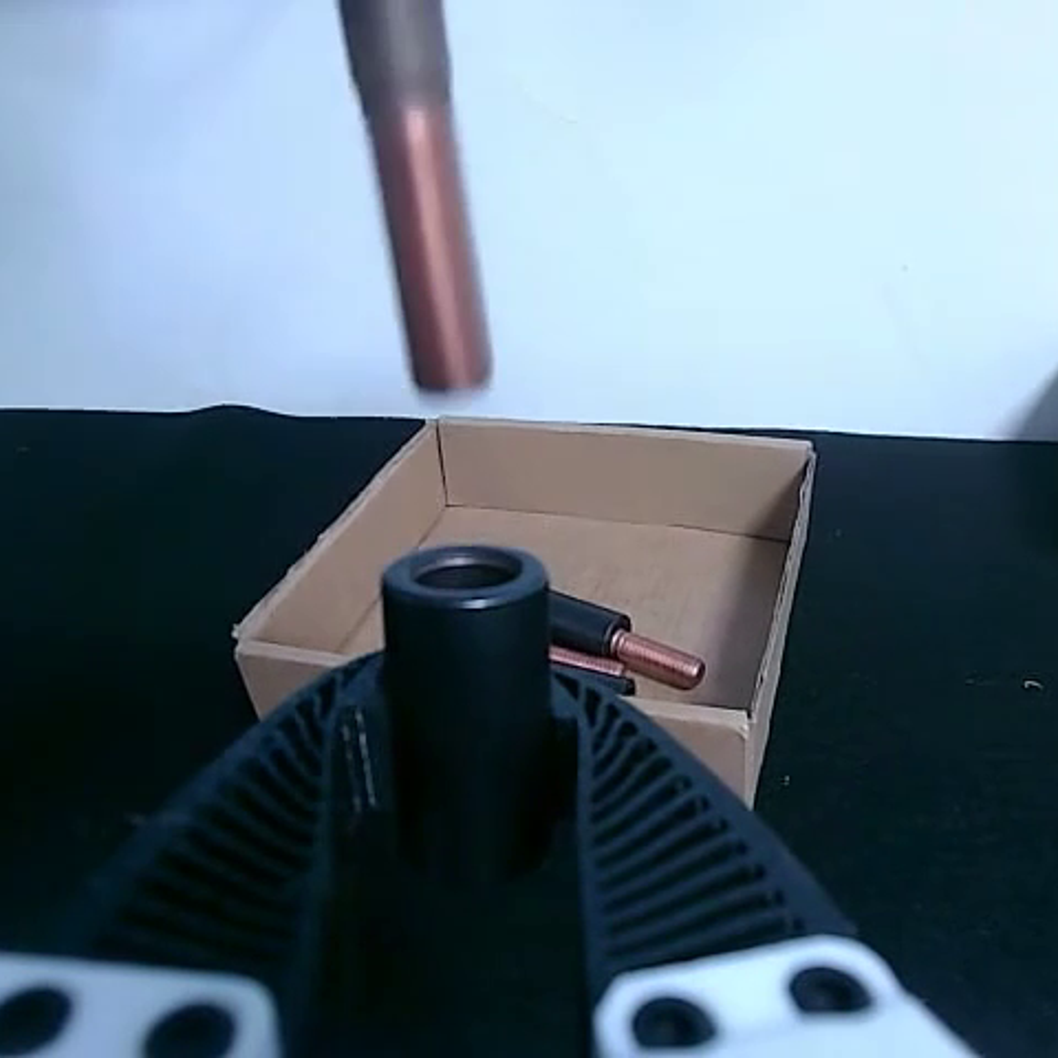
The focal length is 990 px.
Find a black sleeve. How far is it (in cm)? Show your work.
Pixel: (463, 664)
Edge pixels: (467, 545), (467, 878)
Apparent size = 878 − 545 = 333 px
Real size ≈ 3.9 cm
Distance = focal length × real size / apparent size = 990 × 3.9 / 333 = 11.6 cm
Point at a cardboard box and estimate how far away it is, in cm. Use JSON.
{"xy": [563, 497], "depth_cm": 40.7}
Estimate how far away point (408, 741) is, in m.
0.11
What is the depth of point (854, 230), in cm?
40.6
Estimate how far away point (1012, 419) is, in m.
0.43
